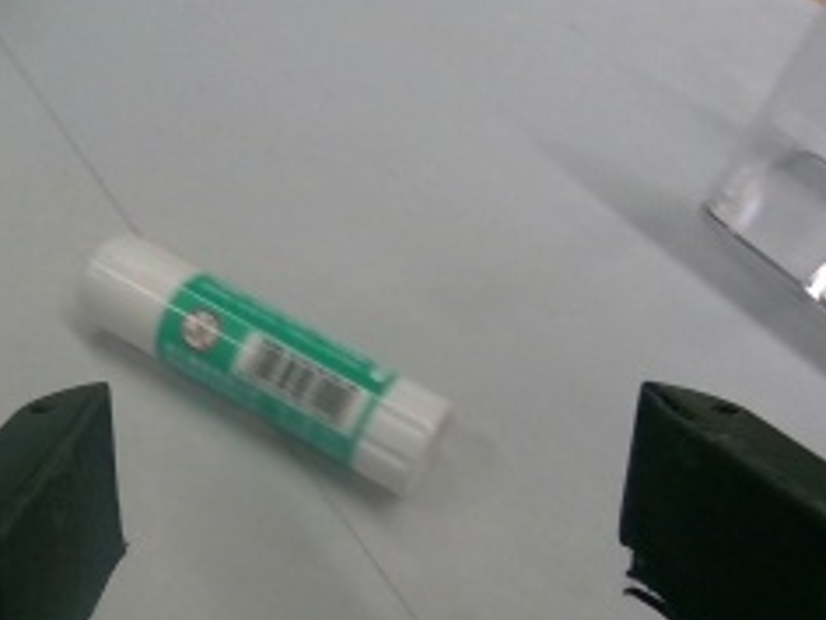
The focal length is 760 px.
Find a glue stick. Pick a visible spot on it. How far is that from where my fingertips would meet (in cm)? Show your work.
Where the fingertips would meet: at (363, 432), depth ≈ 11.2 cm
Glue stick: at (334, 397), depth ≈ 17.2 cm
Forward = object depth - fingertip depth = 17.2 - 11.2 = 6.0 cm
Right of the fingertips ≈ -0.2 cm
Down from the fingertips ≈ -0.4 cm
Total distance = √(forward² + right² + down²) = √(6.0² + (-0.2)² + (-0.4)²) = 6.0 cm
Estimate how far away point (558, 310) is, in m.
0.220
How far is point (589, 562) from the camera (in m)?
0.178
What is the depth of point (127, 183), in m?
0.241
